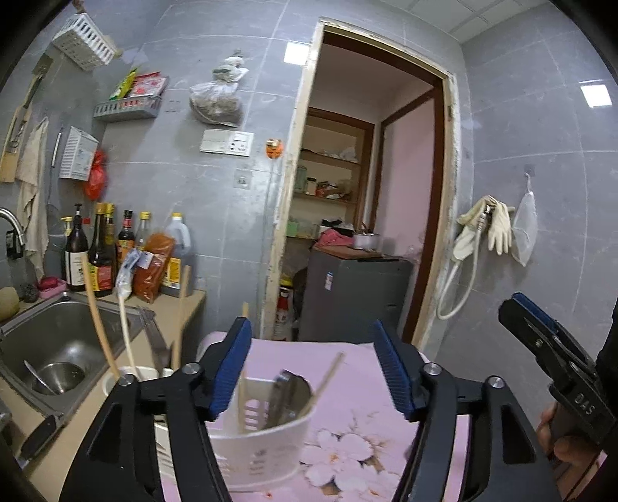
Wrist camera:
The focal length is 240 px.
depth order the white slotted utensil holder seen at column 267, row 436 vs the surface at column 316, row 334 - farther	The surface at column 316, row 334
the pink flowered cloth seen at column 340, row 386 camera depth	36.7 centimetres
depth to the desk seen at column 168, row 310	53.0 centimetres
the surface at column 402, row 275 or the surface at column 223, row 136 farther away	The surface at column 402, row 275
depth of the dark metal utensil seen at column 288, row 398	18.5 centimetres
